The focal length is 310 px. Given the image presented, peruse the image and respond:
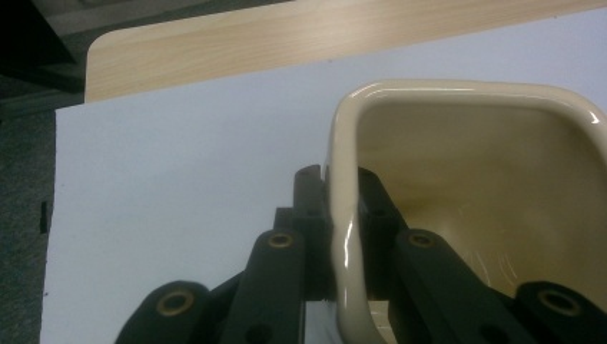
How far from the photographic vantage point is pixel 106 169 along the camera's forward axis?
0.200 meters

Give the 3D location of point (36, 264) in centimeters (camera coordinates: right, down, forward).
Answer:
(-75.6, 26.1, 87.3)

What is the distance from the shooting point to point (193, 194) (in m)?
0.193

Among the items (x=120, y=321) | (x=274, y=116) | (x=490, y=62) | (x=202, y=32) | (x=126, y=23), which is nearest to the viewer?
(x=120, y=321)

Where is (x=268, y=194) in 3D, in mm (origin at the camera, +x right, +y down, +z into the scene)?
(-22, 14, 193)

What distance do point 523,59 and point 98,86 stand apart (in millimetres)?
347

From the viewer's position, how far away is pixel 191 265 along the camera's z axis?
0.574 feet

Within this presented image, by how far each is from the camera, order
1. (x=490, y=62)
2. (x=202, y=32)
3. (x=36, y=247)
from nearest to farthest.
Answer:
(x=490, y=62), (x=202, y=32), (x=36, y=247)

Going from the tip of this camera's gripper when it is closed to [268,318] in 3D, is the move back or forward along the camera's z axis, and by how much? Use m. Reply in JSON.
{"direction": "back", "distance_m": 0.061}

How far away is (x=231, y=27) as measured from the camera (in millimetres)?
285

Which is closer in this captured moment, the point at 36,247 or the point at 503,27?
the point at 503,27

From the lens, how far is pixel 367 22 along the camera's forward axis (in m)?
0.291

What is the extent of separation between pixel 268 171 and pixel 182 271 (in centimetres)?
7.7

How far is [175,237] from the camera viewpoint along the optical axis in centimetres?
18.2

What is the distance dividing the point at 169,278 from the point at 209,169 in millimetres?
68

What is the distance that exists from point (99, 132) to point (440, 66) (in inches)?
9.97

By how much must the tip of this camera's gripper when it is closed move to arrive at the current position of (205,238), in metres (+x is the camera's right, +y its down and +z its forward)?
(-0.067, 0.031, 0.068)

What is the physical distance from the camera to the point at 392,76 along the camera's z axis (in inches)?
9.25

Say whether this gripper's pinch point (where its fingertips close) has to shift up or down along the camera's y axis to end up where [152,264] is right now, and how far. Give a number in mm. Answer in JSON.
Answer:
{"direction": "down", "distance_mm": 45}

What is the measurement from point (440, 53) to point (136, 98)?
0.234 metres

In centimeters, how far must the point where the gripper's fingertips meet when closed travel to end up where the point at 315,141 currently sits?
10.0

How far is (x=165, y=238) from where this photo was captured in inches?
7.14

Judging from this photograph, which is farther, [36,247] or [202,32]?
[36,247]

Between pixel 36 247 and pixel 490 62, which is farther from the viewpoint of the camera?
pixel 36 247

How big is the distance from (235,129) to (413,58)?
149 millimetres

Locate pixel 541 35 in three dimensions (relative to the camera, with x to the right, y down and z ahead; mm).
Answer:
(197, -113, 255)

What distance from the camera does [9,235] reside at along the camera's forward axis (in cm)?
90.5
